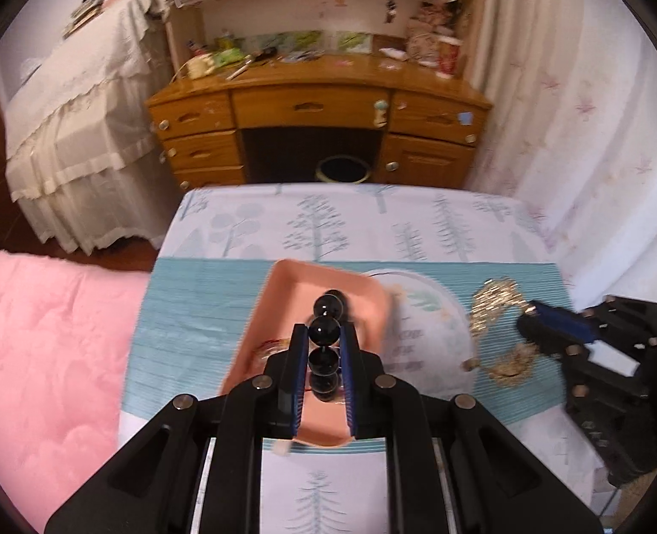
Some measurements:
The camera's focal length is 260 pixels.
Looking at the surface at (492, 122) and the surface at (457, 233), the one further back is the surface at (492, 122).
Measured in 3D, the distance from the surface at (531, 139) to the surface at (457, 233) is 18 inches.
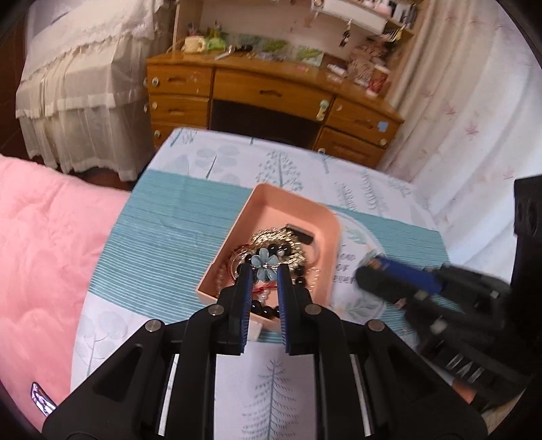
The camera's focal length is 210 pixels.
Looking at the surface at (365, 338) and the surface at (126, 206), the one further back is the surface at (126, 206).
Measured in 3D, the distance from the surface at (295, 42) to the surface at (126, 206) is 50 inches.
